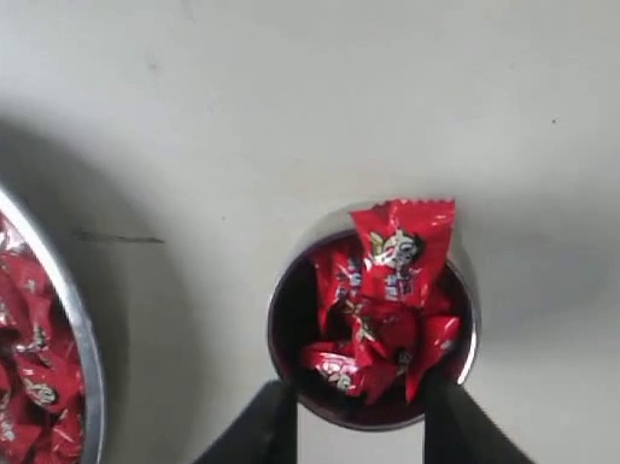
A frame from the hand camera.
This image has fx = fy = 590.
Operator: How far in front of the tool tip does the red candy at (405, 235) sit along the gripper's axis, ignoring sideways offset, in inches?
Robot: Approx. 2.2in
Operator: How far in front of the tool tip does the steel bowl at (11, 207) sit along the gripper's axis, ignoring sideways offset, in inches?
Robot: Approx. 4.8in
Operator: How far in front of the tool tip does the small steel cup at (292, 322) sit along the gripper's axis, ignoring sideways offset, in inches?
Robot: Approx. 2.9in
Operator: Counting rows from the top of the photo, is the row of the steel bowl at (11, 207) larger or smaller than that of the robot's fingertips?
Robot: Smaller
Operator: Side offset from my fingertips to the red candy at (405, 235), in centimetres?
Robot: Right by 1.3cm
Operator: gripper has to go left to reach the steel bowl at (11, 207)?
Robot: Yep
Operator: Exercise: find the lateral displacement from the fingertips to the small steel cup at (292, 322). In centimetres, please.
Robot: Left by 2.2cm
